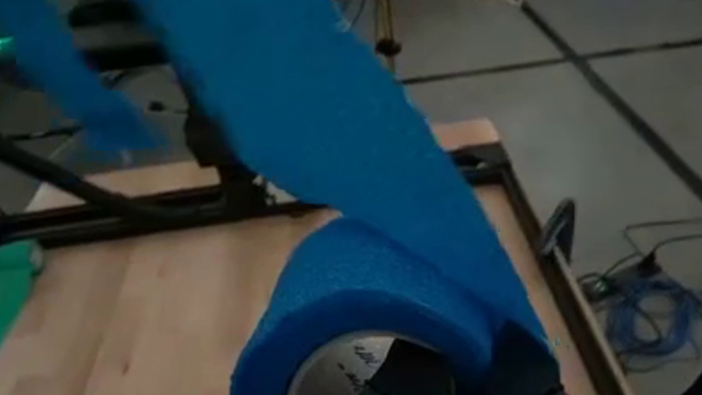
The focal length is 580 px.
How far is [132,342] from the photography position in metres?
0.661

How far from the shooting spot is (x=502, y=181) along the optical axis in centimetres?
80.7

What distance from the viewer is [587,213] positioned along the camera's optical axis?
1.899 metres

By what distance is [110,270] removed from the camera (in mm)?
769

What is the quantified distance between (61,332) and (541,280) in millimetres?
570

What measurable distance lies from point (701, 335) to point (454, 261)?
1.626 metres

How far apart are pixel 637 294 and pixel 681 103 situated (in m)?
1.264

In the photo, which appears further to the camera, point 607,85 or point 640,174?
point 607,85

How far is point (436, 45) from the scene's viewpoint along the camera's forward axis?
317.6 centimetres

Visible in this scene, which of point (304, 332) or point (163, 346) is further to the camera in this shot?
point (163, 346)

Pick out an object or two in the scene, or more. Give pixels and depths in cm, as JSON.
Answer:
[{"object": "small roll", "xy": [351, 337], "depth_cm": 9.0}]

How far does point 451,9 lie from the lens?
3587 mm

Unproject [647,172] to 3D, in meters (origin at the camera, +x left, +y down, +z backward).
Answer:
(-1.087, -0.091, -2.036)

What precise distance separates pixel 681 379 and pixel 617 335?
0.604 feet

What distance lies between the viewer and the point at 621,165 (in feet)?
6.878

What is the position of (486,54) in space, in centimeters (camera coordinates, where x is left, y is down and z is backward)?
(-71.2, -74.6, -301.7)

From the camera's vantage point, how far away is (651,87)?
253.3 centimetres

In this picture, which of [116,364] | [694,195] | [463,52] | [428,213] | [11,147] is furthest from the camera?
[463,52]
